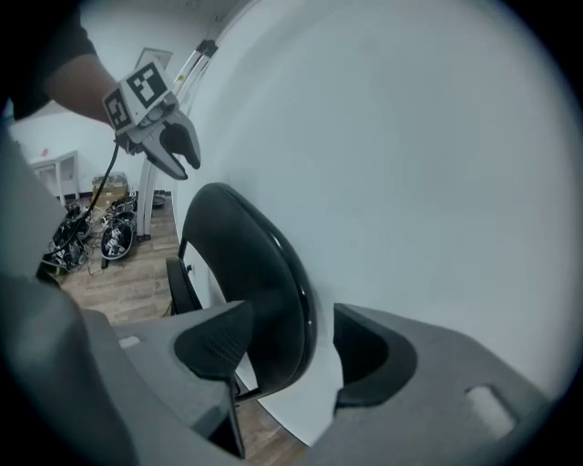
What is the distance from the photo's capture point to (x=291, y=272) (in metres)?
0.129

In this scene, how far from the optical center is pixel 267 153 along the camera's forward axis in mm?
174

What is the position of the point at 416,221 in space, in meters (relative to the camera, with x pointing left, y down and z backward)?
(-0.089, -0.009, -0.080)

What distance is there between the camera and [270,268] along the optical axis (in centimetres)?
13.7

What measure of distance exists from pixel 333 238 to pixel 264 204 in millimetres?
100

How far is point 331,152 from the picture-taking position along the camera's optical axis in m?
0.118

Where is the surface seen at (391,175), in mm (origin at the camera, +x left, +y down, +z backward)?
(-75, -45, -88)

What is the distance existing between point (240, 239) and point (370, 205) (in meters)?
0.135

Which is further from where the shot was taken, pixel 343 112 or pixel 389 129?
pixel 343 112

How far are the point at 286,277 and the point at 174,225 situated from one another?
75.06 inches

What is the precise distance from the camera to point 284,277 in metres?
0.131

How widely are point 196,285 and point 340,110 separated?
0.923 m

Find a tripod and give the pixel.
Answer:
(196, 59)

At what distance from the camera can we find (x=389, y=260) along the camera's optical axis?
95mm

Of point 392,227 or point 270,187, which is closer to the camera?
point 392,227

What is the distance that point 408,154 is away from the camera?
0.076m

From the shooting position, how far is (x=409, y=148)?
0.075 metres

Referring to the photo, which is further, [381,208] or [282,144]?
[282,144]
